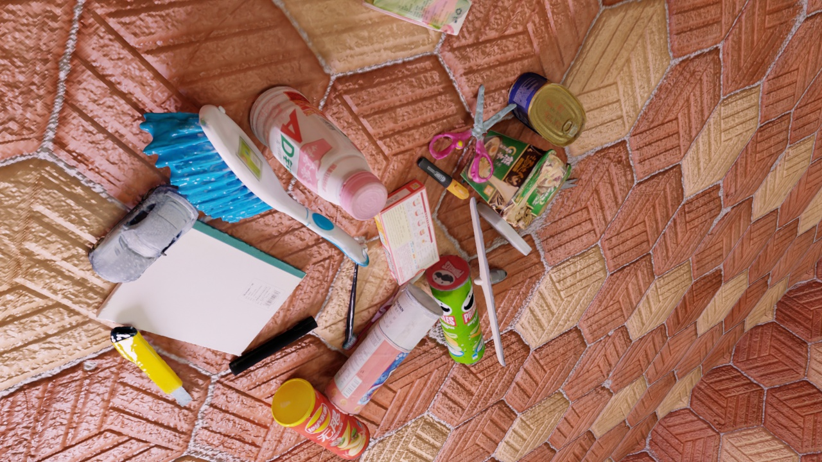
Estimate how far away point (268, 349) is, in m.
0.811
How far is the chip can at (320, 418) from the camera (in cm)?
95.0
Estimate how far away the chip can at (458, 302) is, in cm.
100.3
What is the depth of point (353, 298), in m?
0.856
